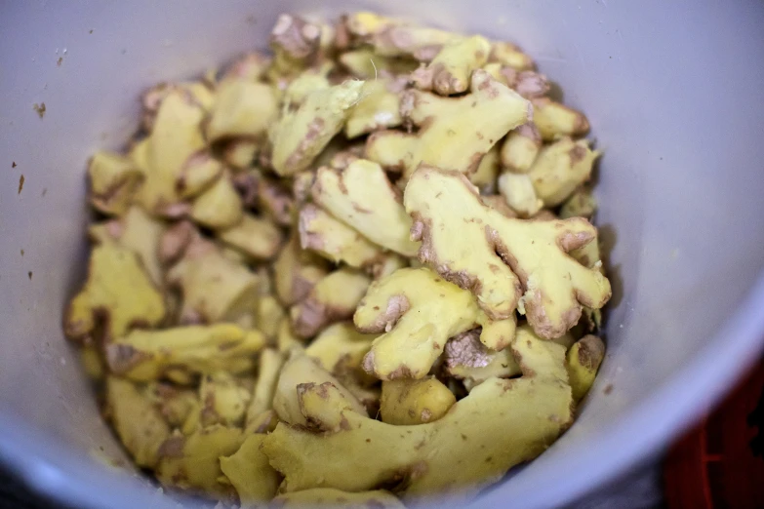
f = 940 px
width across the pile of ginger at column 344, row 269: 26.7cm
longer object the ginger piece at column 432, row 446 vs the bright yellow ginger at column 503, row 254: the ginger piece
dist the ginger piece at column 432, row 446 to the bright yellow ginger at column 503, row 254: 8.9cm
the pile of ginger at column 344, row 269 depth estimate: 48.8cm
